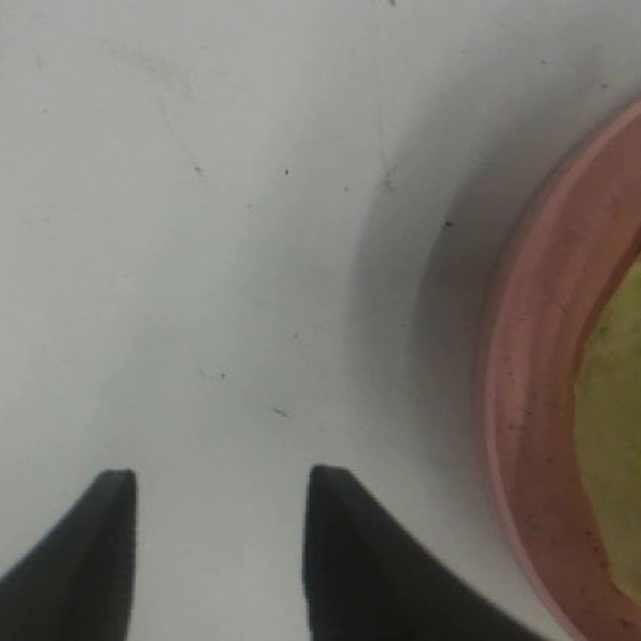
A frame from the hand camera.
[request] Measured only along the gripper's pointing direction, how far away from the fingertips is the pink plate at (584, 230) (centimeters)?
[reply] 13.3 centimeters
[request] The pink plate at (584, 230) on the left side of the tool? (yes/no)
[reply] no
